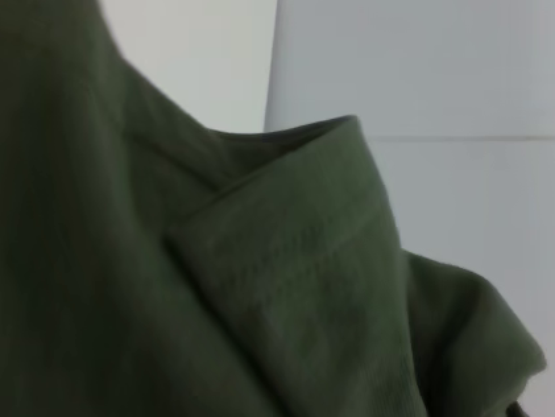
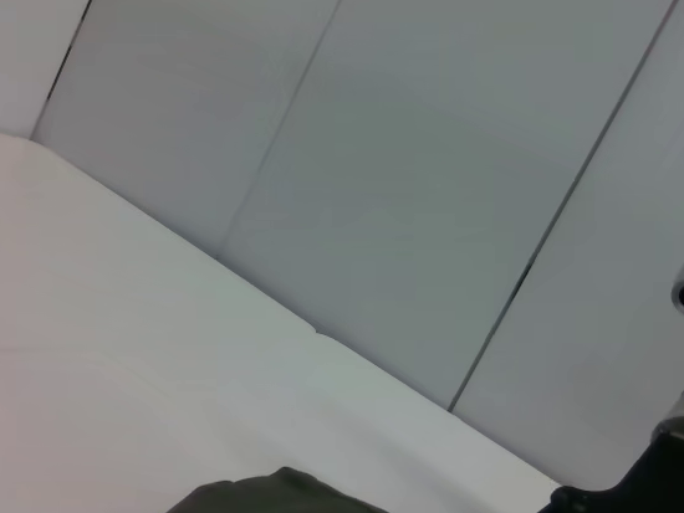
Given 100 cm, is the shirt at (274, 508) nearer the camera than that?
Yes
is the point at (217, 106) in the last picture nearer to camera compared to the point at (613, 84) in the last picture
No
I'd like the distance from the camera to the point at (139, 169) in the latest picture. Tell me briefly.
108.9 cm.
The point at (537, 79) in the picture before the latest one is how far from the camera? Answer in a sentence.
The camera is 91.3 cm from the point at (537, 79) in the picture before the latest one.
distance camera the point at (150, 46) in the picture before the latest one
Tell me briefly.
Roughly 46.0 cm from the viewpoint.
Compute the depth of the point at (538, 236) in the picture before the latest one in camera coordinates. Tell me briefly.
Around 84.0 cm.
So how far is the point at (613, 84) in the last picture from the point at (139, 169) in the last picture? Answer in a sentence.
The distance is about 64.2 cm.
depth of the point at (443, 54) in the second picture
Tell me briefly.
Looks like 92.2 cm.
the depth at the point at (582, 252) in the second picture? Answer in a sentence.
The camera is 85.4 cm from the point at (582, 252) in the second picture.
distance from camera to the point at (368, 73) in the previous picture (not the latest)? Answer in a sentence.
It's about 94.5 cm away.
